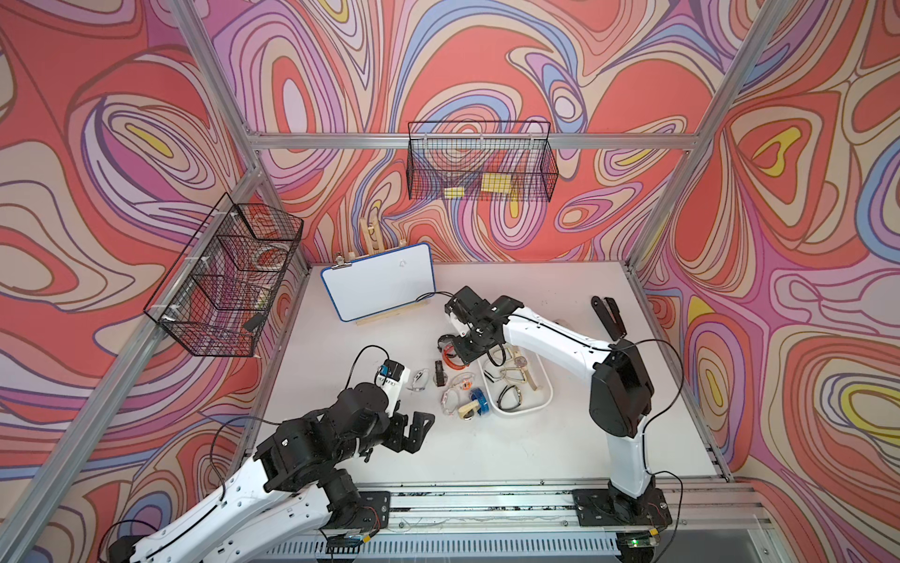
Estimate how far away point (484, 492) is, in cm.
78.7
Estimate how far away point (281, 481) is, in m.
0.442
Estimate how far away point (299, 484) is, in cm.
45.5
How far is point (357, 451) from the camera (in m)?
0.534
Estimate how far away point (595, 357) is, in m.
0.524
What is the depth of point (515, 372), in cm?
94.7
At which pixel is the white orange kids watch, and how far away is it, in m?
(467, 384), 0.919 m
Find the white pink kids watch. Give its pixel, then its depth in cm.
(448, 400), 90.5 cm
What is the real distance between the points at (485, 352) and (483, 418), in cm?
19.2
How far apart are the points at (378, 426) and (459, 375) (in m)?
0.403
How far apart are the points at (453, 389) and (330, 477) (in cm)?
36.1
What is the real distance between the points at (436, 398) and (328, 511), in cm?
36.7
